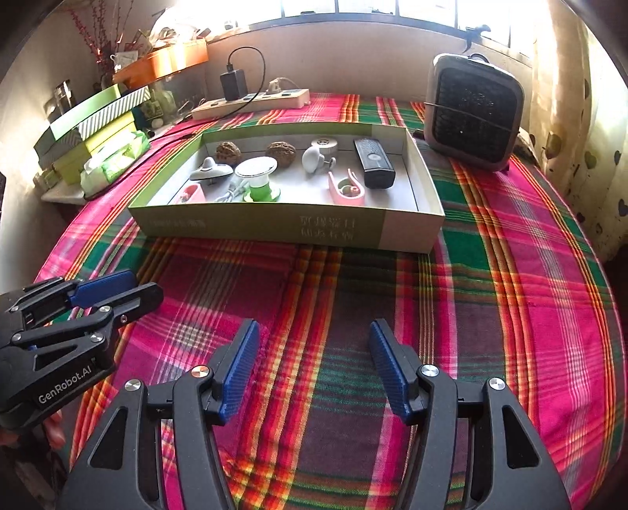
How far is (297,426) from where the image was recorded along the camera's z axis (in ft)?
0.32

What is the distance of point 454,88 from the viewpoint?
0.572 feet

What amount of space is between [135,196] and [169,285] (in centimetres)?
18.5

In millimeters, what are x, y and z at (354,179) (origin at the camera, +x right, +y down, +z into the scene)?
(33, -66, 179)

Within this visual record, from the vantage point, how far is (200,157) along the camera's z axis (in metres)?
0.25

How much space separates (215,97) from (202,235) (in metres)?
0.62

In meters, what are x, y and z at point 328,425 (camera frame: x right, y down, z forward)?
(0.008, 0.077, 0.097)

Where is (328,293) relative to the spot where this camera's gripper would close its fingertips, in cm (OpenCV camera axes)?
(0.9, -1.9, 1.3)

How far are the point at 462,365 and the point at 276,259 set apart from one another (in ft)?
0.44

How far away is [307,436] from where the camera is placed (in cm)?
9.4

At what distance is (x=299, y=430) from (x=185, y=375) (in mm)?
62

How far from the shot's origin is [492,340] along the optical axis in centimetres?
11.2

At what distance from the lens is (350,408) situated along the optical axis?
4.00 inches

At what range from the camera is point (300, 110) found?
1.202ft

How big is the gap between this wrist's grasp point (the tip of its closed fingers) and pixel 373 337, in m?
0.03

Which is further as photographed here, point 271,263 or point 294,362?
point 271,263

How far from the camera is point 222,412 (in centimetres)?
6.2

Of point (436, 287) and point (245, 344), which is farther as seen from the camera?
point (436, 287)

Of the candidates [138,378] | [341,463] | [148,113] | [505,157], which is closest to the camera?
[341,463]

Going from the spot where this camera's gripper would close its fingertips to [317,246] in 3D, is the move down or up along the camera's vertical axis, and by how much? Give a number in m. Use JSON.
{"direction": "up", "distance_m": 0.048}

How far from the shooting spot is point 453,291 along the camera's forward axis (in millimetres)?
135

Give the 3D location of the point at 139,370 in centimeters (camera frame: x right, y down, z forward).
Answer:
(-10.9, 6.8, 11.4)

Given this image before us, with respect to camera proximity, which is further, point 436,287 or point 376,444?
point 436,287

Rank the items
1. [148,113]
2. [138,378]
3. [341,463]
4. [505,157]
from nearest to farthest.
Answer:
[341,463] < [138,378] < [505,157] < [148,113]

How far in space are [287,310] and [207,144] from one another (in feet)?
0.79

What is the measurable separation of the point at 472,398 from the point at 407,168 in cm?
21.0

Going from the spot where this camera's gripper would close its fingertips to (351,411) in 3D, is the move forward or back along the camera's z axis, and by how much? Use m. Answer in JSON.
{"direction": "back", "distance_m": 0.029}
